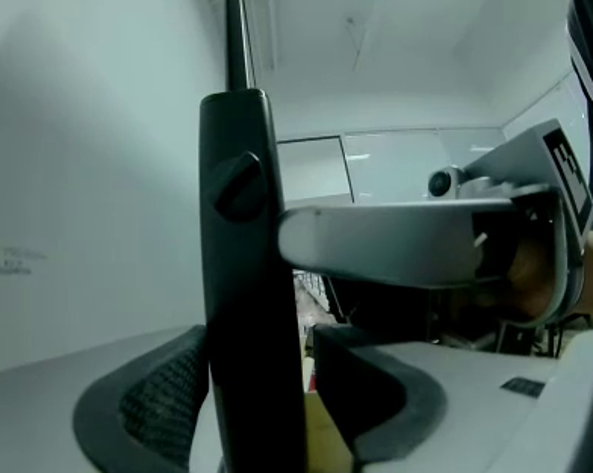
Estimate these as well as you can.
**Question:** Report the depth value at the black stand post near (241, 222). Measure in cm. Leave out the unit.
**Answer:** 9.1

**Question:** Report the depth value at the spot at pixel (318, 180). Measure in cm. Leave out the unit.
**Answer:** 262.2

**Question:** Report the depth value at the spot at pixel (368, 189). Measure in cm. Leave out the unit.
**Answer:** 261.8

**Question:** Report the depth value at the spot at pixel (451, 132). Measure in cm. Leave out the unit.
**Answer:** 266.1

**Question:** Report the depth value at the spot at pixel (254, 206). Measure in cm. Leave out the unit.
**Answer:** 9.1

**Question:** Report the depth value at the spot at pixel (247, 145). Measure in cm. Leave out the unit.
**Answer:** 9.2

